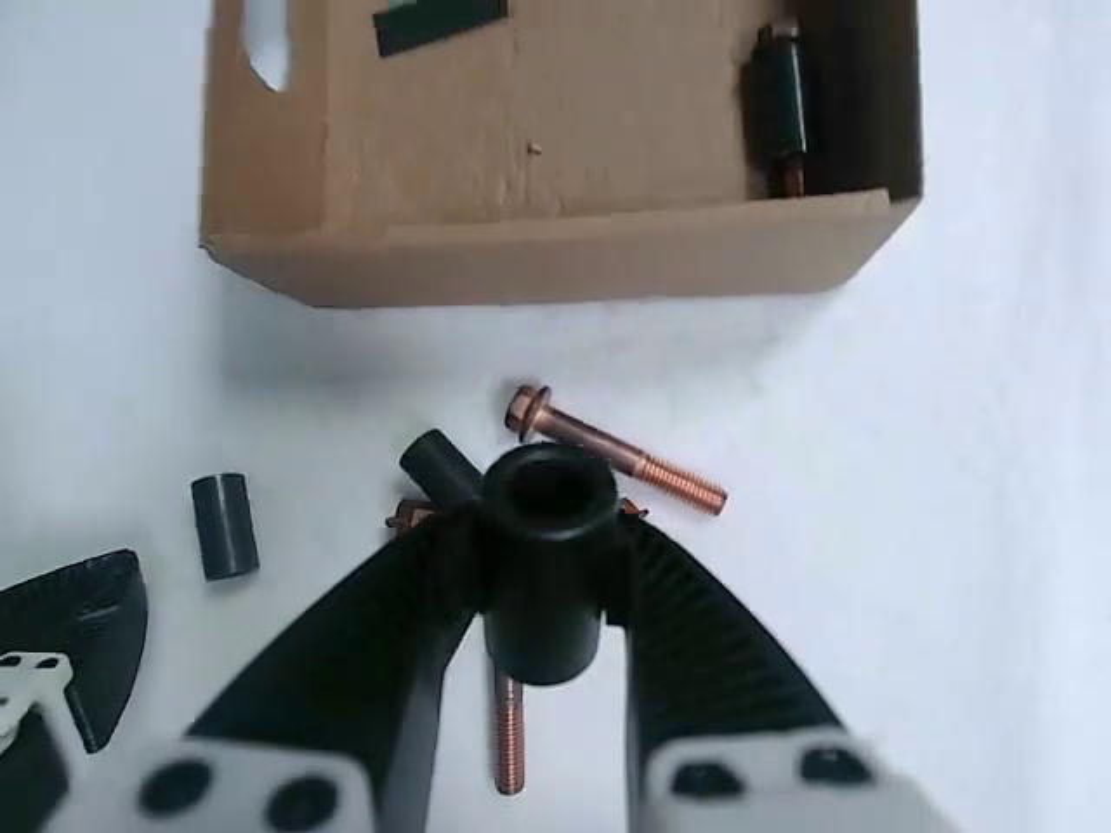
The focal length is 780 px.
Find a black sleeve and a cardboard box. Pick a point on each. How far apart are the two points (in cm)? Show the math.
Black sleeve: at (545, 563), depth ≈ 11.8 cm
Cardboard box: at (521, 252), depth ≈ 21.8 cm
Difference in the image plane ≈ 6.9 cm
Depth difference = 21.8 − 11.8 = 10.0 cm
Total distance = √(difference in the image plane² + depth difference²) = √(6.9² + 10.0²) = 12.1 cm
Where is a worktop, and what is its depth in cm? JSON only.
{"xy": [974, 436], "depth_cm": 24.0}
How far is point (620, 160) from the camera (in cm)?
26.9
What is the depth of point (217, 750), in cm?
7.8
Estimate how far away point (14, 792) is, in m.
0.19
